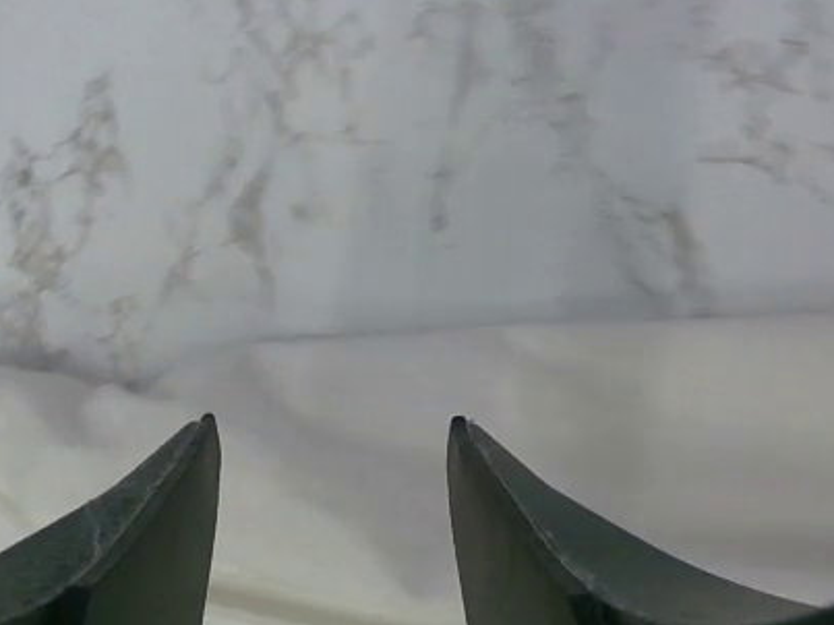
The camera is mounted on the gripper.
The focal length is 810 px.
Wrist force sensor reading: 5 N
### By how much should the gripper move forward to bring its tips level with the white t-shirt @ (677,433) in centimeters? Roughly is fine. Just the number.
5

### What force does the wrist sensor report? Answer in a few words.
5 N

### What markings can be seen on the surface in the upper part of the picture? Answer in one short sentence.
It has irregular grey-brown veins like marble.

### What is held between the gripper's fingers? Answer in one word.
Nothing

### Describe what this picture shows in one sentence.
Two dark gripper fingers are spread apart above a white cloth lying on a pale, marble-look surface.

